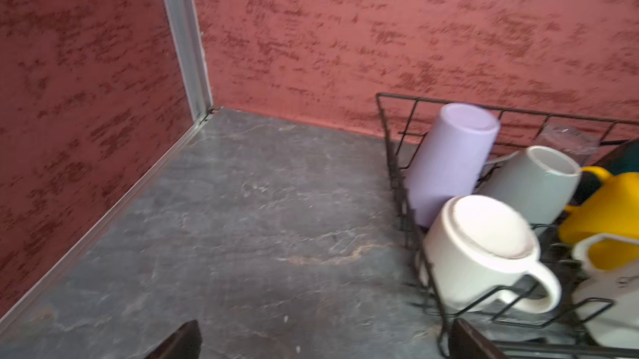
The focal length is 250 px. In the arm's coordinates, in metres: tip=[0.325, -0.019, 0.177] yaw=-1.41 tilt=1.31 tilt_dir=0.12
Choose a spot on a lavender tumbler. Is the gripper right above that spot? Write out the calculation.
Lavender tumbler: pixel (451, 156)
Spot straight below the gripper: below the image
Error right in the image ≈ 0.145 m
Error up in the image ≈ 0.184 m
Image right, in the arm's axes = (cos(yaw), sin(yaw)) = (cos(-1.41), sin(-1.41)) = (0.160, -0.987)
Image up, in the arm's axes = (-sin(yaw), cos(yaw)) = (0.987, 0.160)
Move = error right * image right + error up * image up = 0.145 * (0.160, -0.987) + 0.184 * (0.987, 0.160) = (0.205, -0.114) m
Target = tip + move = (0.325, -0.019) + (0.205, -0.114) = (0.530, -0.133) m
Length of the move = sqrt(0.205^2 + (-0.114)^2) = 0.235 m
Lined up (within 0.02 m)? 0.235 >= 0.02, so no
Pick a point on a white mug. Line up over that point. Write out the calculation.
White mug: pixel (481, 247)
Spot straight below the gripper: below the image
Error right in the image ≈ 0.142 m
Error up in the image ≈ 0.089 m
Image right, in the arm's axes = (cos(yaw), sin(yaw)) = (cos(-1.41), sin(-1.41)) = (0.160, -0.987)
Image up, in the arm's axes = (-sin(yaw), cos(yaw)) = (0.987, 0.160)
Move = error right * image right + error up * image up = 0.142 * (0.160, -0.987) + 0.089 * (0.987, 0.160) = (0.111, -0.126) m
Target = tip + move = (0.325, -0.019) + (0.111, -0.126) = (0.436, -0.145) m
Length of the move = sqrt(0.111^2 + (-0.126)^2) = 0.168 m
Lined up before moving (within 0.02 m)? 0.168 >= 0.02, so no
